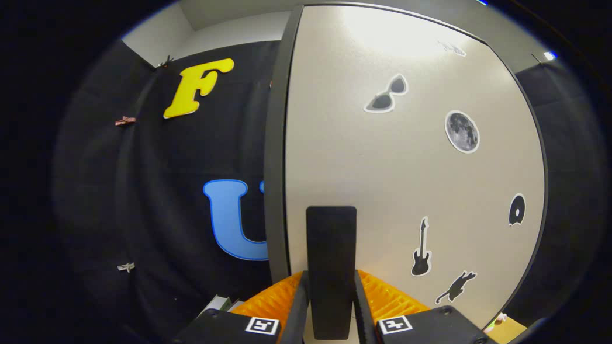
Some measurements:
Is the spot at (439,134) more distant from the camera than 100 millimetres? yes
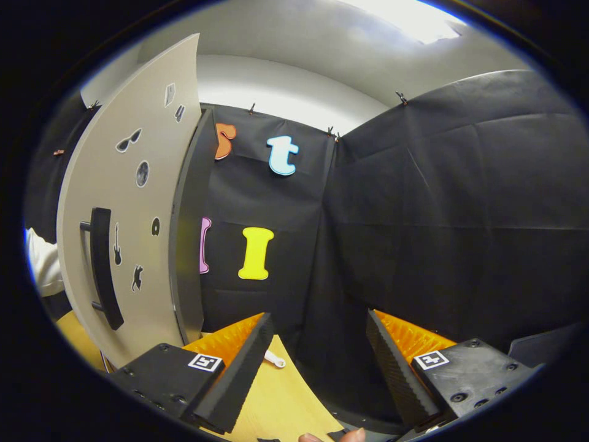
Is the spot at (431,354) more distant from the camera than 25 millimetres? yes
